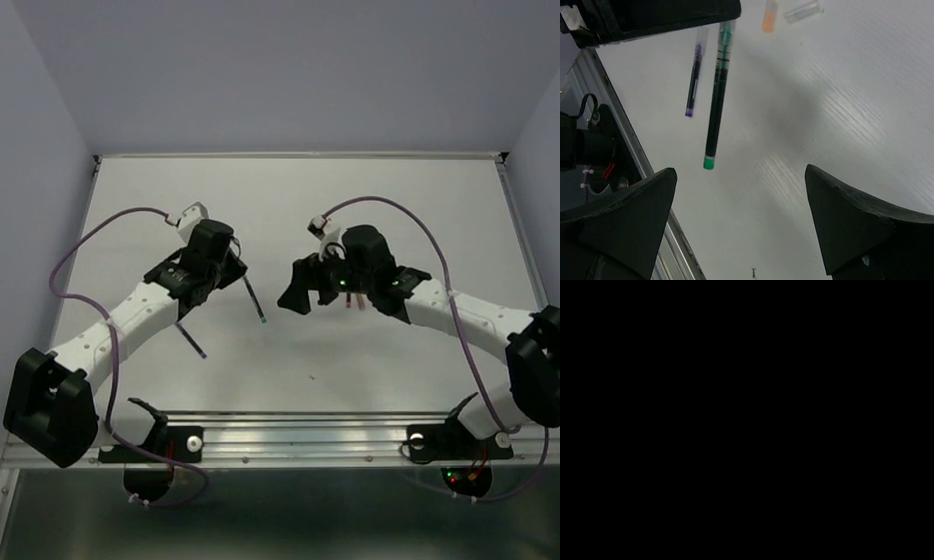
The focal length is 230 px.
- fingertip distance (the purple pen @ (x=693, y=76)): 25 centimetres
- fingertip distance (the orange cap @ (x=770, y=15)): 24 centimetres
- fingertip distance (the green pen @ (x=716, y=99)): 6 centimetres
